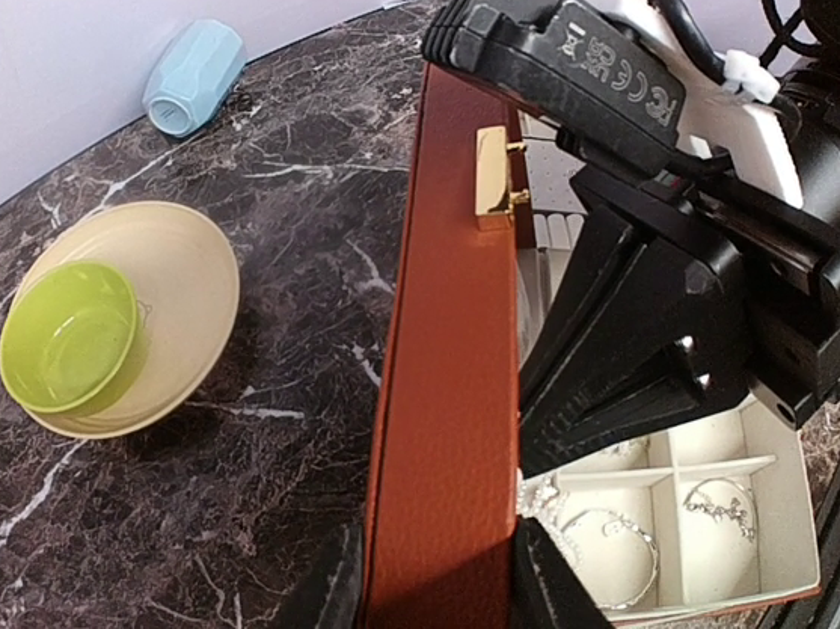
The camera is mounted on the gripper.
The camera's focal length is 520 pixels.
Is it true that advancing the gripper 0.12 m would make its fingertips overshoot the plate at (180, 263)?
no
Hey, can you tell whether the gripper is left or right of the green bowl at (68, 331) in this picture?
right
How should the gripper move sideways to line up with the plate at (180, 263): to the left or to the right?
left
